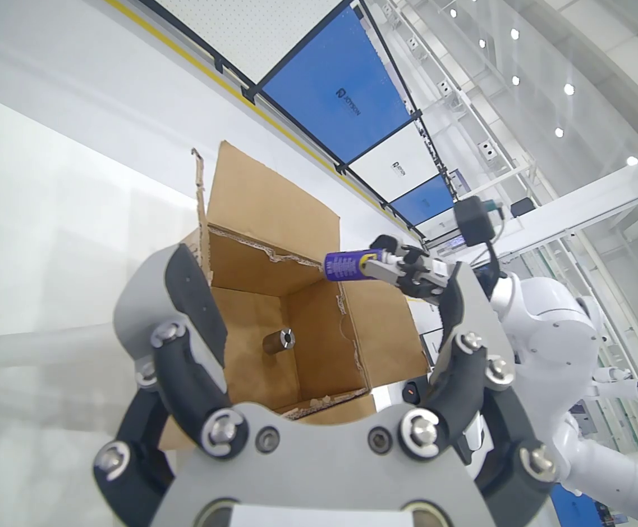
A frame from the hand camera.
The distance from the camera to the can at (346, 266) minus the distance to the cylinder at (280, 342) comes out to -9.3 cm.
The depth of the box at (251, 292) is 54.8 cm.
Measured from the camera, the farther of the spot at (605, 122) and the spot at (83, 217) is the spot at (605, 122).
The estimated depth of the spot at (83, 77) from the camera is 115.9 cm.
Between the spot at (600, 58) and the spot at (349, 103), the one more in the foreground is the spot at (349, 103).
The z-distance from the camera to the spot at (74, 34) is 120.0 cm.
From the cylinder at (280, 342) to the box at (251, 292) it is 12.1 cm.
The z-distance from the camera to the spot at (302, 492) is 5.4 cm.
